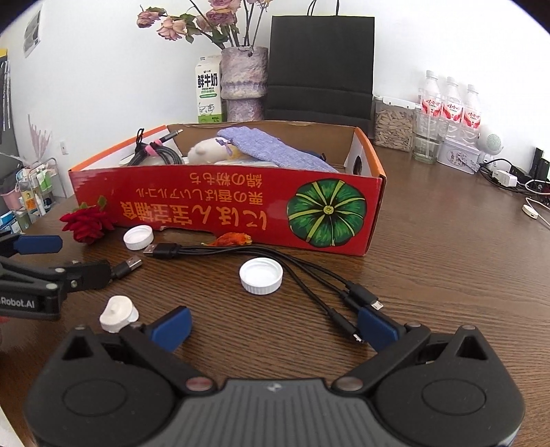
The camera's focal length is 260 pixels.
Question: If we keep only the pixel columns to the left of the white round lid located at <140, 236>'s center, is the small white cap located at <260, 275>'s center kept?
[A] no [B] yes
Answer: [A]

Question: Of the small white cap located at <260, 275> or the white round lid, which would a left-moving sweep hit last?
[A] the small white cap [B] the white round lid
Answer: [B]

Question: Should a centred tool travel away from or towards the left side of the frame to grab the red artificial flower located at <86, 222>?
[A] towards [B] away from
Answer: [A]

